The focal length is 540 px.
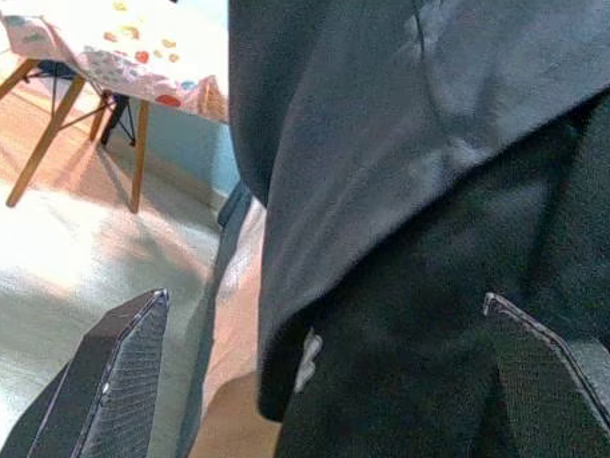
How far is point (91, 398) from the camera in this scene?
2.94 inches

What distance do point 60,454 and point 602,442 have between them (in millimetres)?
72

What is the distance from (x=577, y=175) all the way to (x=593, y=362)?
7.1 cm

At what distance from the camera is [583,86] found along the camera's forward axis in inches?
5.81

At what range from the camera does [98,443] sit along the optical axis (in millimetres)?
72

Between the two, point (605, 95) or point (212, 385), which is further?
point (212, 385)

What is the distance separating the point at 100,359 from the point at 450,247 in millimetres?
114

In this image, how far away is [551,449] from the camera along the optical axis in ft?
0.294

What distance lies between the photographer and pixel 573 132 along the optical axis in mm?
150

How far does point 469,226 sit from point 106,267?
44.53 inches

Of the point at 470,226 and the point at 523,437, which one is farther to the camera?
the point at 470,226

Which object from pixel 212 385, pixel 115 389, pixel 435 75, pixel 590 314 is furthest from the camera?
pixel 212 385

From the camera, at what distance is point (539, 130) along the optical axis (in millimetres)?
158

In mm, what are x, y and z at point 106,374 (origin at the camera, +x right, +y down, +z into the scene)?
(-30, 22, 79)

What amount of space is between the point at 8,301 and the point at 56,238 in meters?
0.213

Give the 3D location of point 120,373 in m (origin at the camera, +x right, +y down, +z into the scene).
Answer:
(-0.029, 0.022, 0.083)

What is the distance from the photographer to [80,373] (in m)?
0.080

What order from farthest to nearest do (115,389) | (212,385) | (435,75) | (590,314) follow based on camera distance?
1. (212,385)
2. (435,75)
3. (590,314)
4. (115,389)

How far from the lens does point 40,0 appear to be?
1057 millimetres

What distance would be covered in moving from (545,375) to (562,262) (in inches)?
2.19

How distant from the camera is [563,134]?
15.2 centimetres

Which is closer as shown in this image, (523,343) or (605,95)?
(523,343)

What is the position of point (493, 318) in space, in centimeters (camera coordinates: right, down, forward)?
(3.9, 1.9, 11.4)
